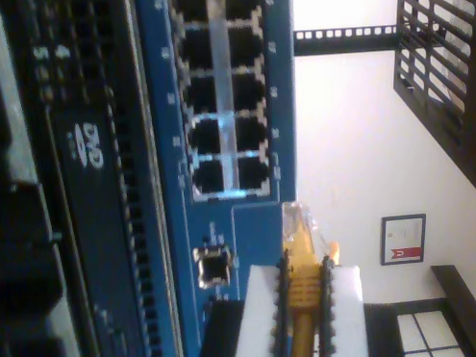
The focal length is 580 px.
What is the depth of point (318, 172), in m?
3.71
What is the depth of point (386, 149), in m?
3.69
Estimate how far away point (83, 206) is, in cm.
17.3
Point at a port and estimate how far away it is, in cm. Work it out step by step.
Pixel: (213, 260)
Endpoints: (198, 269), (232, 262)
Apparent size = √((232 - 198)² + (269 - 262)²) = 35 px
True size ≈ 1.2 cm
Distance = focal length × true size / apparent size = 580 × 1.2 / 35 = 19.9 cm
